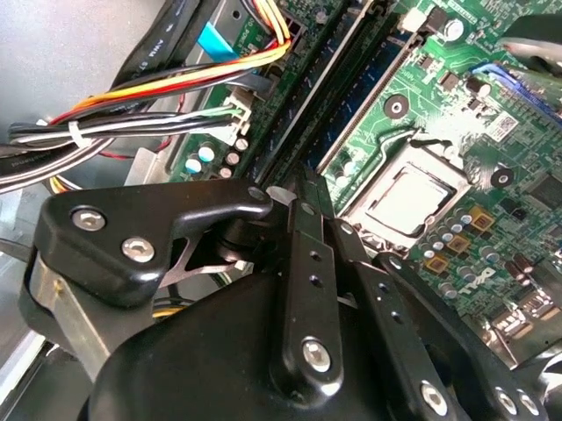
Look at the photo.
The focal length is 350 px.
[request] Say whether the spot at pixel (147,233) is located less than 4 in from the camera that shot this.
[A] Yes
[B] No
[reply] [A]
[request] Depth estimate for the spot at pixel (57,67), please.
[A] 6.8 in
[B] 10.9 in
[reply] [A]
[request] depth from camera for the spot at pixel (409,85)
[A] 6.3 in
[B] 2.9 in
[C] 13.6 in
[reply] [A]
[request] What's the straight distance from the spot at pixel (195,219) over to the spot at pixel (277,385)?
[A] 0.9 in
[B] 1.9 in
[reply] [B]
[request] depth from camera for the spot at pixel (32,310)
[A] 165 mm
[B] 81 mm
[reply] [B]
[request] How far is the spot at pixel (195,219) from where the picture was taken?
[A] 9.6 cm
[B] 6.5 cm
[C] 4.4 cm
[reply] [A]
